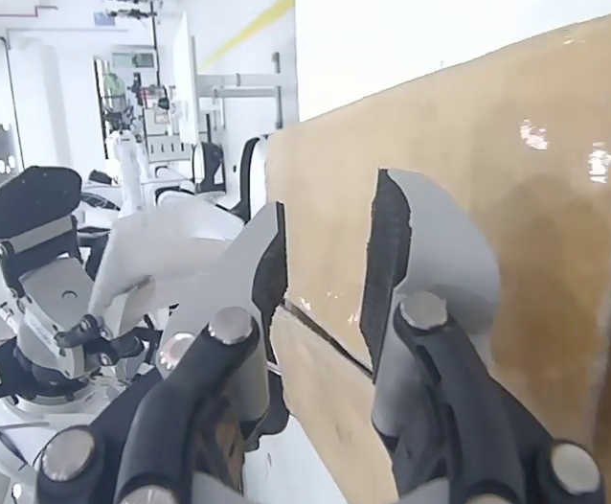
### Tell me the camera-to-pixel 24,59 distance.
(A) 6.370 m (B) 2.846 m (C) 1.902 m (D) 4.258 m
(A) 6.370 m

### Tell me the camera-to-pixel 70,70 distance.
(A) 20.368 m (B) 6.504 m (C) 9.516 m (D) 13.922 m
(B) 6.504 m

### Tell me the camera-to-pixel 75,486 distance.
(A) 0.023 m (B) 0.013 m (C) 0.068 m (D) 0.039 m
(C) 0.068 m

